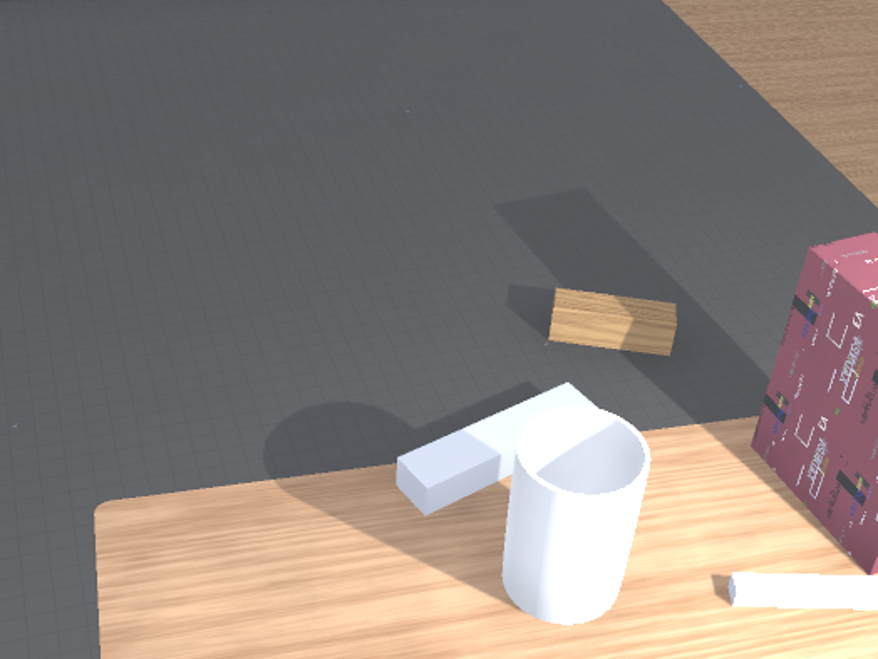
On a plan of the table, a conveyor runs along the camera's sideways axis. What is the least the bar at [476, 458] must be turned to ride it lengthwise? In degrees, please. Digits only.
35

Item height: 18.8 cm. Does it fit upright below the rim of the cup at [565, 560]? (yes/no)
no

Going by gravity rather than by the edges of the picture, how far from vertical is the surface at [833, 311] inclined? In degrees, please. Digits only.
0

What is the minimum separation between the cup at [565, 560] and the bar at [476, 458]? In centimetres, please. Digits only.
4.9

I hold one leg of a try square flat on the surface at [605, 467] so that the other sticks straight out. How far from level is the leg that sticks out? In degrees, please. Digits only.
0

